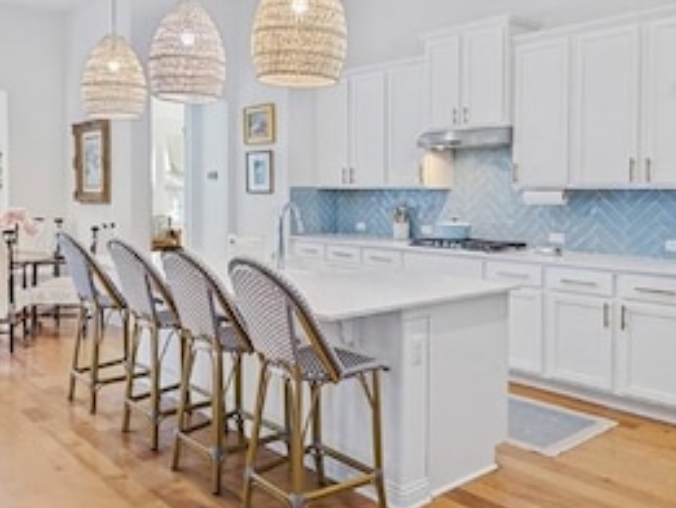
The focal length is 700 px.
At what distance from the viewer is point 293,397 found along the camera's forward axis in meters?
2.78

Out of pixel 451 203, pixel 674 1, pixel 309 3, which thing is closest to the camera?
pixel 309 3

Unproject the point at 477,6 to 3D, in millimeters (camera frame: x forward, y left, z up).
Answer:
(5265, -1052, 1900)

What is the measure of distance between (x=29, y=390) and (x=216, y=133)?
3365 mm

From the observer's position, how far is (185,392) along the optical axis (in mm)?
3435

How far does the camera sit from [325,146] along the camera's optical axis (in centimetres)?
618

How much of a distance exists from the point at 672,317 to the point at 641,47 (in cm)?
154

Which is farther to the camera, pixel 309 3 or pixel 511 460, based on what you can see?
pixel 511 460

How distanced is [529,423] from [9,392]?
3.12m

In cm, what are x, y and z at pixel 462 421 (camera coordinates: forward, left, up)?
(321, -52, -71)

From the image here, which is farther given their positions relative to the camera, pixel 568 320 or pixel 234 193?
pixel 234 193

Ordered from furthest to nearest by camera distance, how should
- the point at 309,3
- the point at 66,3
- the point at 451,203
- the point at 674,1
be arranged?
1. the point at 66,3
2. the point at 451,203
3. the point at 674,1
4. the point at 309,3

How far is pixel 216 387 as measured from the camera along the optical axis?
3.09 metres

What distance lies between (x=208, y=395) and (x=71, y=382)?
1.05 metres

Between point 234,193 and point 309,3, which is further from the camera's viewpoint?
point 234,193

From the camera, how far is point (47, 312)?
6828 millimetres

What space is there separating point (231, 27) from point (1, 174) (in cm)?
293

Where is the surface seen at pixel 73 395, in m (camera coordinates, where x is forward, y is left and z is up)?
(4.30, 1.63, -0.84)

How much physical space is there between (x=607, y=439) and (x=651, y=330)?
2.13ft

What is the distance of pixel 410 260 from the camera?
17.1 feet

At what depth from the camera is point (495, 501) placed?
122 inches

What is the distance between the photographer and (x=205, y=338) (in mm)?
2955

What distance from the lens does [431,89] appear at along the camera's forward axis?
5.19 metres
